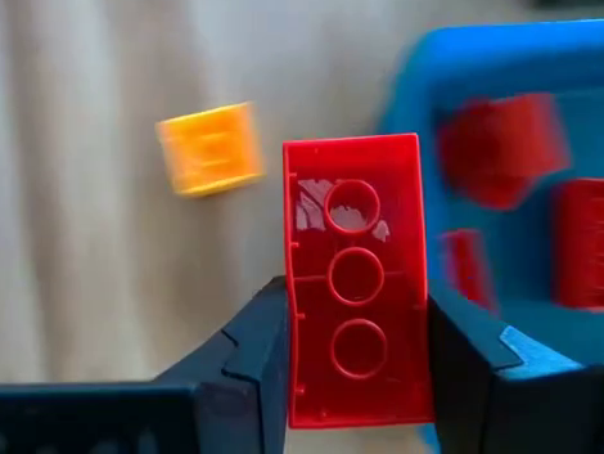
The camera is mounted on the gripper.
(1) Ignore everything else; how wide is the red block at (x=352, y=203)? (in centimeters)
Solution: About 3.1cm, judging by the image.
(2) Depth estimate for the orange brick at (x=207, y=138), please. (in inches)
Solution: Somewhere near 7.1in.
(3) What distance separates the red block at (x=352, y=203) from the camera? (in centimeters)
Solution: Approximately 9.8cm.
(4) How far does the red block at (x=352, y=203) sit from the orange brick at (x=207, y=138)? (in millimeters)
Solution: Roughly 104mm.
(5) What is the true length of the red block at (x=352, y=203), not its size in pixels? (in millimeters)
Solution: 64mm.
